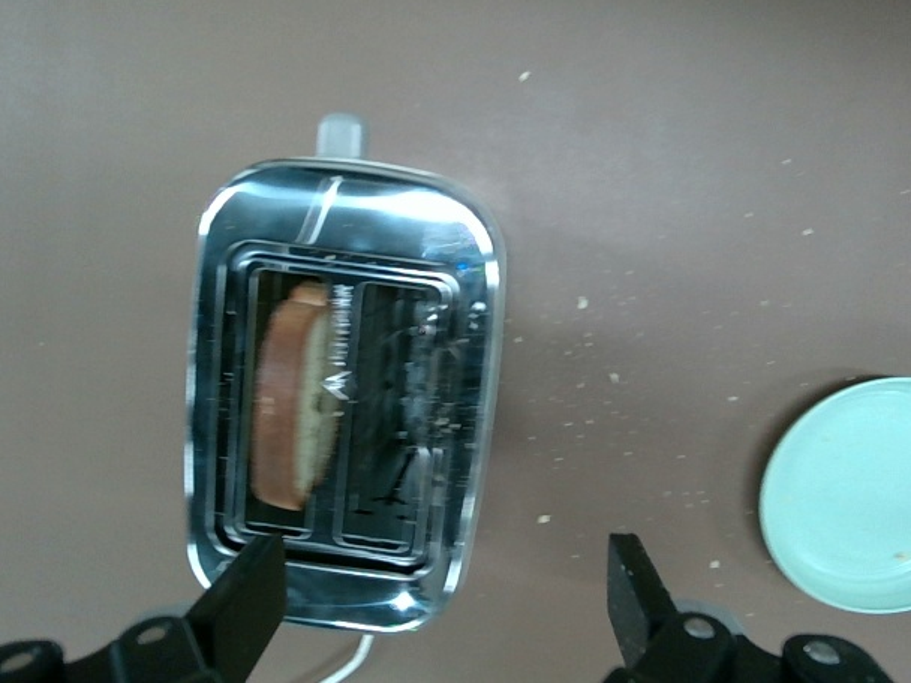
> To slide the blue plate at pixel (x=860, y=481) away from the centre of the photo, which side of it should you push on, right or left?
left
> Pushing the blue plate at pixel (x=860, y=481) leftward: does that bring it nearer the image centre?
yes
